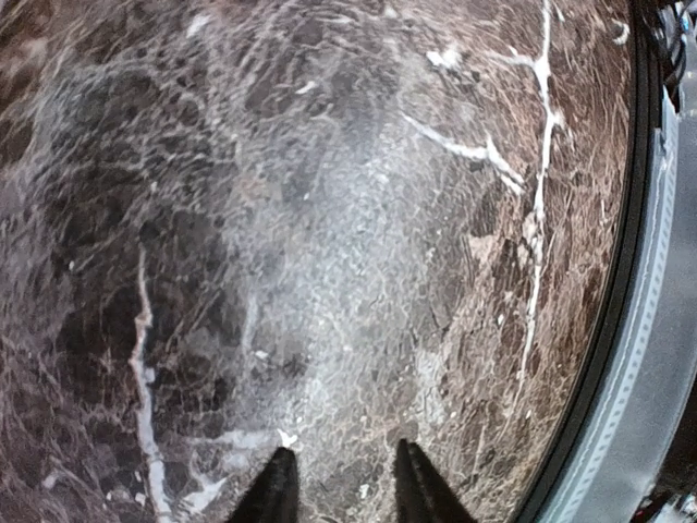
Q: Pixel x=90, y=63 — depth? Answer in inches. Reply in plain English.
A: From the viewpoint of this photo, pixel x=90, y=63 is 3.2 inches away.
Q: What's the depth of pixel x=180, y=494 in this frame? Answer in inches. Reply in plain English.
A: Seen from the camera, pixel x=180, y=494 lies at a depth of 4.1 inches.
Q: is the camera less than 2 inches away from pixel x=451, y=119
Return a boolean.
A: false
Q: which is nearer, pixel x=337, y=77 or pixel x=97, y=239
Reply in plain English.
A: The nearer to the camera, of pixel x=337, y=77 and pixel x=97, y=239, is pixel x=97, y=239.
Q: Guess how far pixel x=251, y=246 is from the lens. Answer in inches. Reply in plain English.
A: From the lens, pixel x=251, y=246 is about 4.3 inches away.
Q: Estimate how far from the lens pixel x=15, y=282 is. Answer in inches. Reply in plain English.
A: The camera sees pixel x=15, y=282 at a depth of 3.1 inches.
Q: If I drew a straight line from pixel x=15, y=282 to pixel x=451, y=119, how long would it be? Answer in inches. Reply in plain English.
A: Straight-line distance, pixel x=15, y=282 to pixel x=451, y=119: 6.3 inches.
